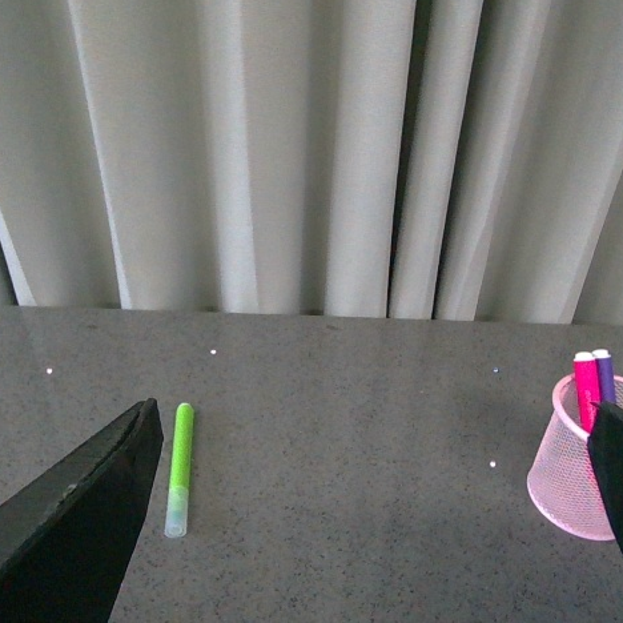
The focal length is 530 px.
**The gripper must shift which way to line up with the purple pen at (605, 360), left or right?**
Right!

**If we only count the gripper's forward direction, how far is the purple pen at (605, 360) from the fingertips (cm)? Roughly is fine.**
About 22 centimetres, forward only.

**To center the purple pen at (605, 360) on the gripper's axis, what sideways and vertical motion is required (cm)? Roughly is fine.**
The gripper should go 19 centimetres to the right and 14 centimetres down.

